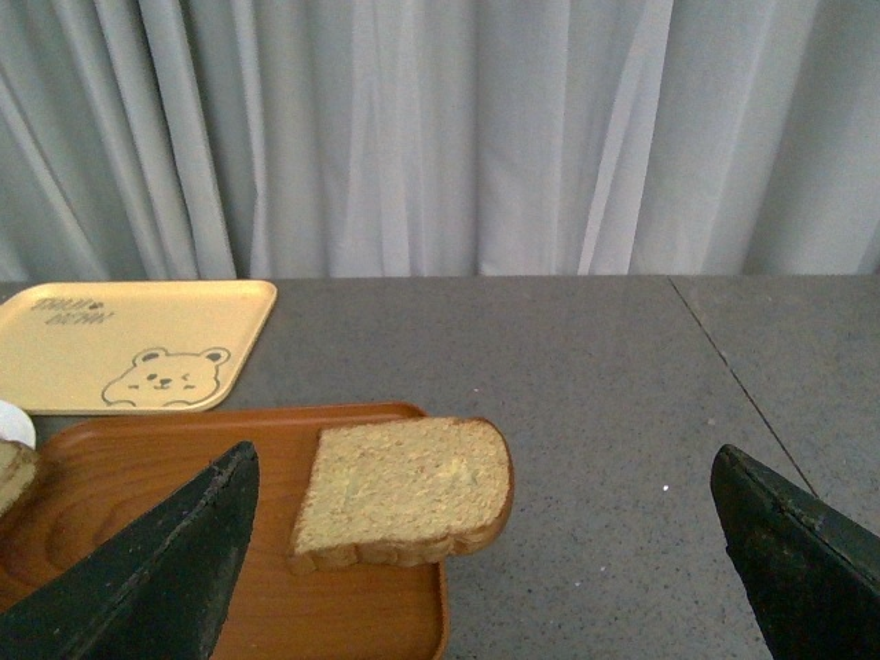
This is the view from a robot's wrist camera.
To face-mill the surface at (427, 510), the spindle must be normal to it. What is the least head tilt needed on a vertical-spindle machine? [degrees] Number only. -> 9
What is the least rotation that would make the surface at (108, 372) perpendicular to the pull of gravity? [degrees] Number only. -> 1
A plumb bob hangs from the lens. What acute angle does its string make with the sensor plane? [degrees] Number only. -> 33
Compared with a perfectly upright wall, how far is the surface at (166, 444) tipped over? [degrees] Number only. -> 90
